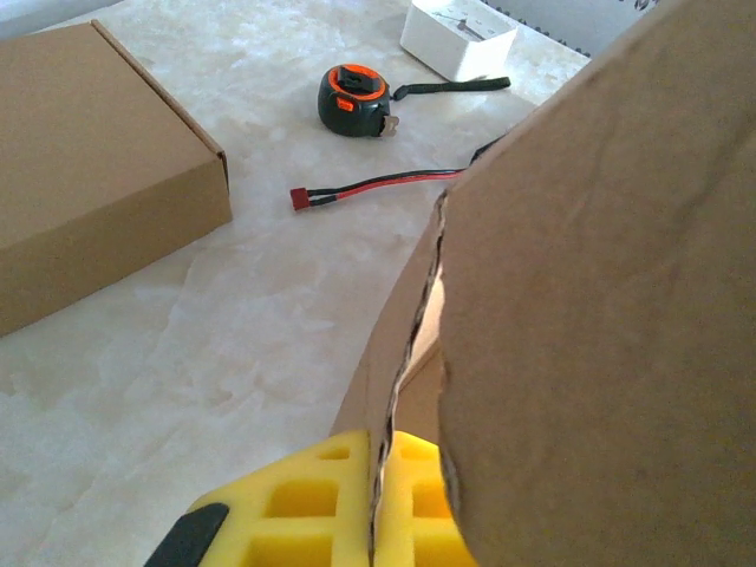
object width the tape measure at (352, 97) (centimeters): 5
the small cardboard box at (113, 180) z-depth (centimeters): 24
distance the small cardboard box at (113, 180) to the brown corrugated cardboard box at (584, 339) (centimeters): 25
